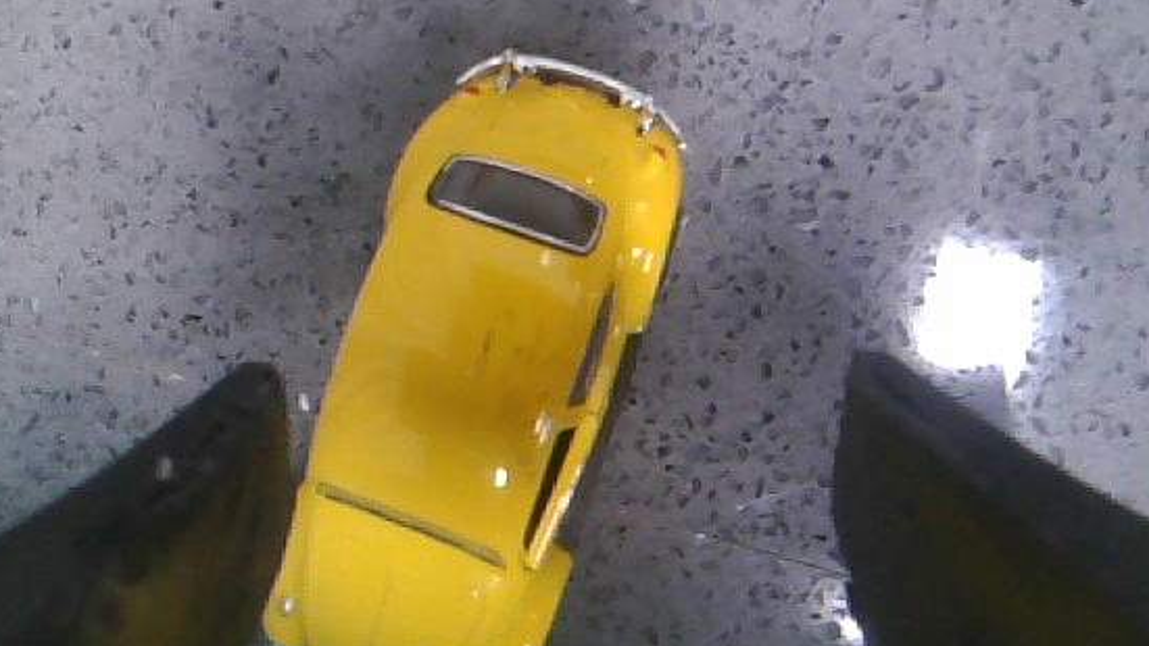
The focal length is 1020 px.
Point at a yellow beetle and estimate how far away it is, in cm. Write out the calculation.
Location: (503, 305)
Opposite edges: (340, 346), (603, 428)
Span in pixels = sqrt((603 - 340)^2 + (428 - 346)^2) = 275 px
Real span ≈ 4.1 cm
Depth = focal length * real span / span in pixels = 1020 * 4.1 / 275 = 15.2 cm
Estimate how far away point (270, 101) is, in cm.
19.0
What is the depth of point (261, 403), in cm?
10.1
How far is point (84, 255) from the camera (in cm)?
19.5
